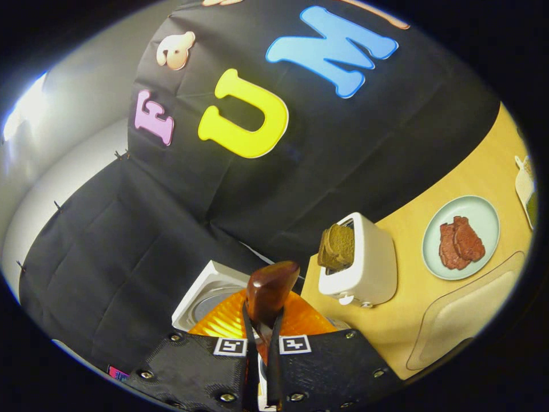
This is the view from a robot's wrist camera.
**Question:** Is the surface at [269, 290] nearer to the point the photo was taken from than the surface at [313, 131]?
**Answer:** yep

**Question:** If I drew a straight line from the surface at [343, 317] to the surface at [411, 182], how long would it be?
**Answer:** 51.5 cm

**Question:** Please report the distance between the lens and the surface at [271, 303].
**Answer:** 9.1 cm

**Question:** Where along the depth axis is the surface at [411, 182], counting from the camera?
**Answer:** 47.6 cm

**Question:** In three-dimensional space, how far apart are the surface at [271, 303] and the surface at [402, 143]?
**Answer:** 57.9 cm

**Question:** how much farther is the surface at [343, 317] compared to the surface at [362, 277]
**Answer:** 11.0 cm

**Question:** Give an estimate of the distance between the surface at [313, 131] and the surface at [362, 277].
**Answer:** 45.0 cm

